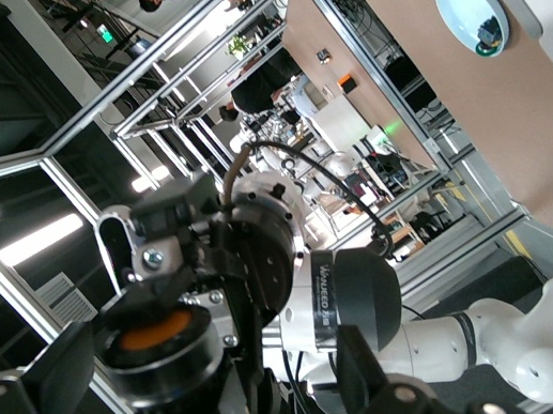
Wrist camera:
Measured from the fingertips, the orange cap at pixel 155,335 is 37 millimeters away.
